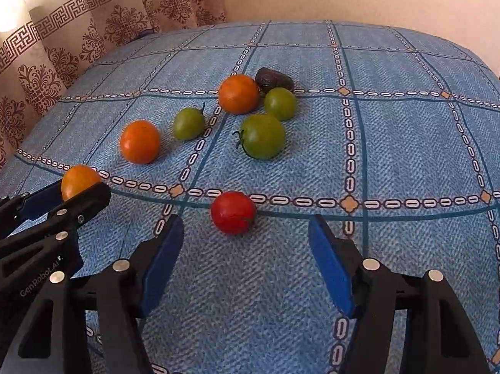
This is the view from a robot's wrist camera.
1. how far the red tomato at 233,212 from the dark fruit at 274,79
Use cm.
13.5 centimetres
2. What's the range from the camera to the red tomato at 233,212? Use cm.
13.3 centimetres
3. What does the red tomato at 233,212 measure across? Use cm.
2.8 centimetres
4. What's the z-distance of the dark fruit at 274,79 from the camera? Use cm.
21.0 centimetres
